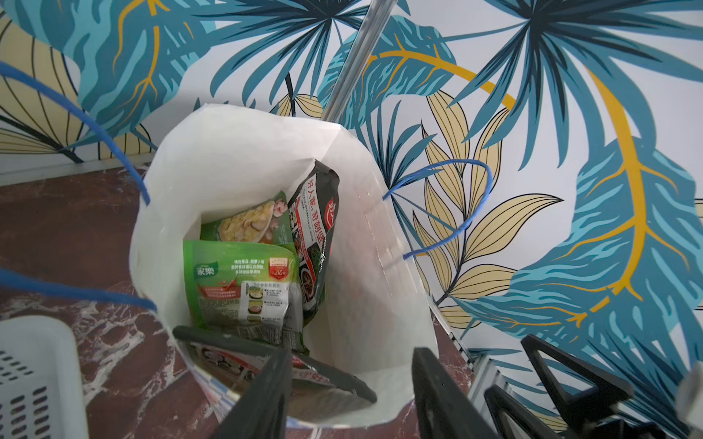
1. Which of these two is further from the camera: the surface at <510, 105>, the surface at <549, 337>?
the surface at <549, 337>
2. How far into the scene is the surface at <327, 209>, counting from the camera?
30.4cm
3. Farther one, the surface at <245, 254> or the surface at <140, 105>?
the surface at <140, 105>
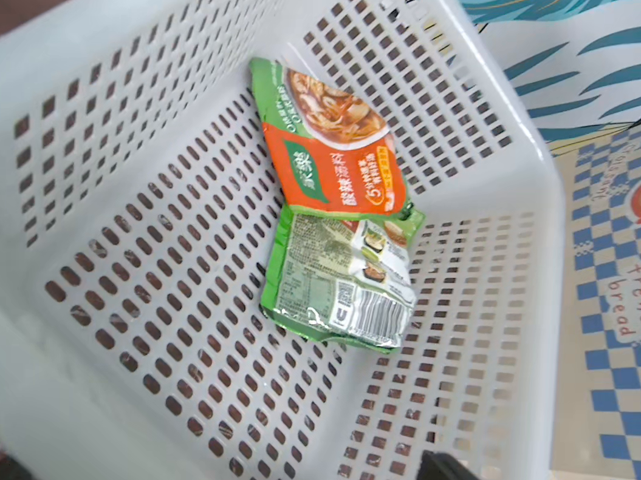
4. Which of these two is further from the camera: the surface at <294, 441>, the surface at <308, 46>?
the surface at <308, 46>
5. How far into the scene is the surface at <223, 90>, counting from the camera?
26.9cm
6. Farther one, the surface at <240, 39> or the surface at <493, 288>?
the surface at <493, 288>
